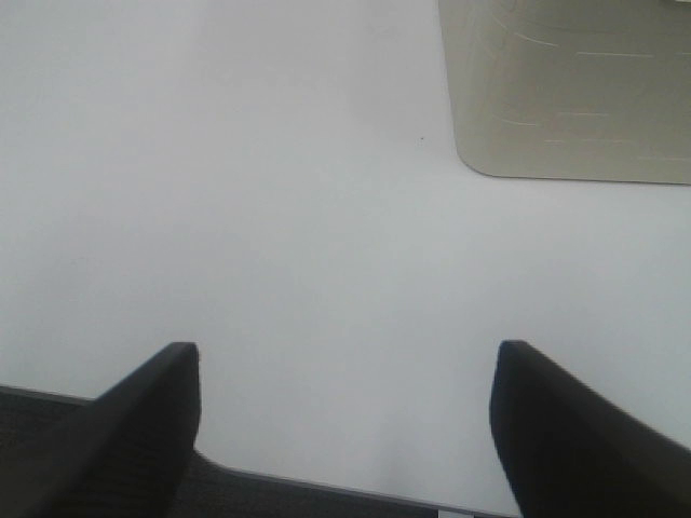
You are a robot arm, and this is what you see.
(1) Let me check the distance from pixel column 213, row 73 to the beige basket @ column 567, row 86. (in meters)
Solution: 0.289m.
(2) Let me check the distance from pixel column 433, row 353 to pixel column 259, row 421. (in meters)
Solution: 0.114m.
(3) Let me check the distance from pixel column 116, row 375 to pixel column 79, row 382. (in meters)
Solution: 0.021m.
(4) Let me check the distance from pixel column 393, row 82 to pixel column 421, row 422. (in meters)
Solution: 0.292m.
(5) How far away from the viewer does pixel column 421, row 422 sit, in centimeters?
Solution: 32.0cm.
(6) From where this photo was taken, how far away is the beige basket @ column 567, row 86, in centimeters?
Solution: 34.7cm.
